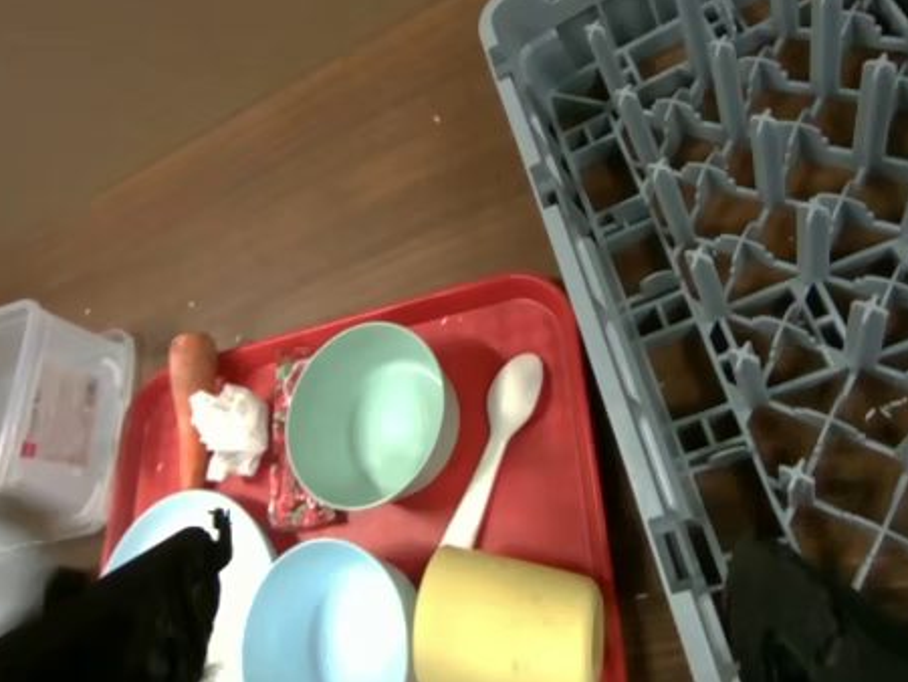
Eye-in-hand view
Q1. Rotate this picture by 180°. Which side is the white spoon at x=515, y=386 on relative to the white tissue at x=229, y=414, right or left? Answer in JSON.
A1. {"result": "left"}

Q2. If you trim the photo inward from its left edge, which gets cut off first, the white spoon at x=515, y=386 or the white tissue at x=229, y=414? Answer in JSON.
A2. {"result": "the white tissue"}

